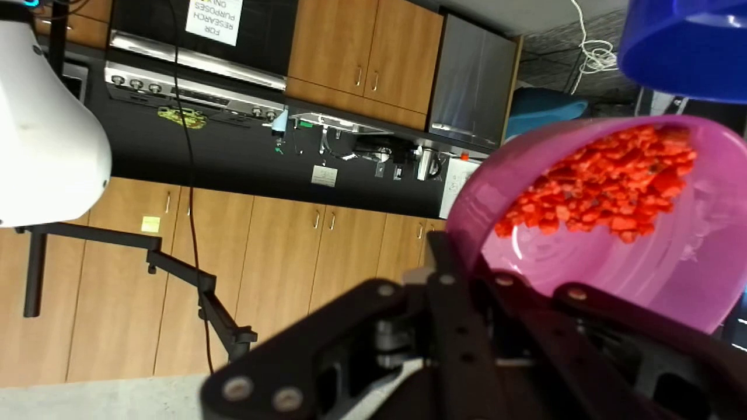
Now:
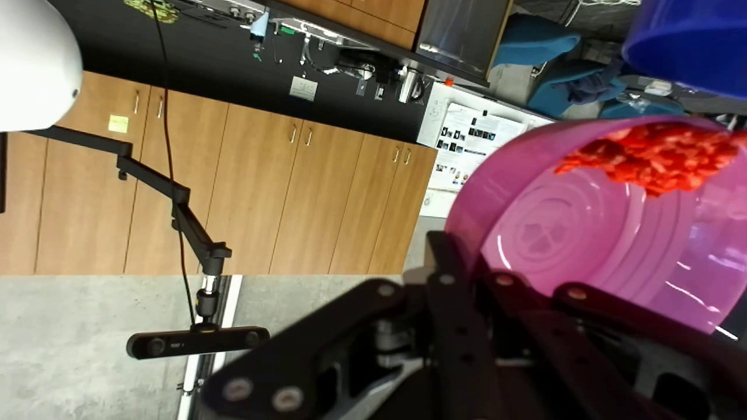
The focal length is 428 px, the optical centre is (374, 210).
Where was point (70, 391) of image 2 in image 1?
out of view
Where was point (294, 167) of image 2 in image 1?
[319, 252]
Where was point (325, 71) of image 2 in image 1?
[344, 157]
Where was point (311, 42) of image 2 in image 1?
[328, 132]
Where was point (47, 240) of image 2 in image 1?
[79, 345]
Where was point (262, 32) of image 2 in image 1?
[283, 128]
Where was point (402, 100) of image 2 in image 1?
[421, 178]
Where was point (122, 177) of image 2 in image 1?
[152, 271]
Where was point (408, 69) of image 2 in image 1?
[423, 148]
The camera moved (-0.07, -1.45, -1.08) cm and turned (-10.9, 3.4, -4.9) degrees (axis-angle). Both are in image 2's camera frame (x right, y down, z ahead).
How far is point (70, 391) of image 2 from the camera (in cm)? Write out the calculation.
In image 1: out of view, so can't triangulate
Depth by eye ~ 239.1 cm
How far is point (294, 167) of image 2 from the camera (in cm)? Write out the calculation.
In image 1: (319, 252)
Lens distortion: small
With the camera's turn undone = (319, 252) rotated by (10.9, -3.4, 4.9) degrees = (293, 164)
Shift in y = 164 - 167 = -3 px, too small to triangulate
Depth by eye ~ 239.1 cm
